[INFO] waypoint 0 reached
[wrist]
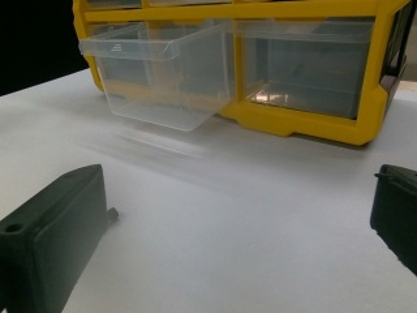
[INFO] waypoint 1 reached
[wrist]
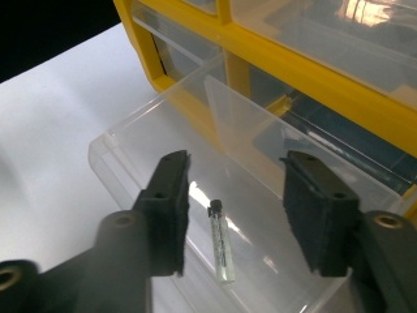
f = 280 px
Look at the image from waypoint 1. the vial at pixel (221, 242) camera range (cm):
17.2
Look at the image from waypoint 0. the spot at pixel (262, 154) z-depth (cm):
25.8
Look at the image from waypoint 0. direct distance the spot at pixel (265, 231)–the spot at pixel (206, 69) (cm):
14.8
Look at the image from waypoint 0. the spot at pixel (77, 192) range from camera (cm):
7.5
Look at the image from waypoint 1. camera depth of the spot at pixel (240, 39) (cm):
14.6
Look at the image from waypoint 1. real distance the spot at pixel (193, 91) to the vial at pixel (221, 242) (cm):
9.1
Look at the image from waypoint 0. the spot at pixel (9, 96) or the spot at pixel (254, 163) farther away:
spot at pixel (9, 96)
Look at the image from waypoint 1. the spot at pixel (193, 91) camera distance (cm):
16.4
